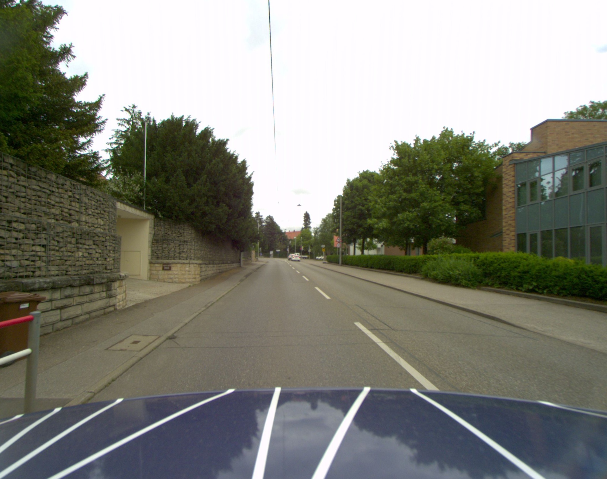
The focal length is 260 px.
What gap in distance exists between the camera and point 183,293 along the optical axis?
10.1 meters

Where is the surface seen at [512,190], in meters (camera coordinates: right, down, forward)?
(12.29, -2.84, 17.25)

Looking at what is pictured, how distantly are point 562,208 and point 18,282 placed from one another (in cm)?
2043

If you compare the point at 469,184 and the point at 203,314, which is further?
the point at 469,184

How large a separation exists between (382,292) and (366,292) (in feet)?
2.34

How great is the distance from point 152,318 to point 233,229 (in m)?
11.3

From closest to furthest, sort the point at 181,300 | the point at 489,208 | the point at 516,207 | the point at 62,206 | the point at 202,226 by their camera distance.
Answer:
1. the point at 62,206
2. the point at 181,300
3. the point at 202,226
4. the point at 516,207
5. the point at 489,208

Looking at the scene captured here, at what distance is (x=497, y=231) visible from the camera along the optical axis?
67.5 ft

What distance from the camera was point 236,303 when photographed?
8.59 m

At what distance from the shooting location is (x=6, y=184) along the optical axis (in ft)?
12.7

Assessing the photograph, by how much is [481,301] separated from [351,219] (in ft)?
82.7

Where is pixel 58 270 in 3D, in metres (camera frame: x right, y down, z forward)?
(-4.72, 0.59, 4.58)

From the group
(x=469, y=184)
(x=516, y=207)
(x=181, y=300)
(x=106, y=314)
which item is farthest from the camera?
(x=469, y=184)

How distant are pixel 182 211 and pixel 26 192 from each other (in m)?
7.87

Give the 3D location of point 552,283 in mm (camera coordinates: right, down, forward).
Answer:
(7784, 1442, 9092)

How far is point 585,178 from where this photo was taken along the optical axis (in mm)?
13530

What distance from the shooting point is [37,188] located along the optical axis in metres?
4.43

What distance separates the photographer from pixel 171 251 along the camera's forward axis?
12.0 m

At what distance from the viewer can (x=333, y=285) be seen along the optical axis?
12.5 meters

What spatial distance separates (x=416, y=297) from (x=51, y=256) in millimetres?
10786

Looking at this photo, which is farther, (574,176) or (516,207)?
(516,207)

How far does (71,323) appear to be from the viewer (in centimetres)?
460
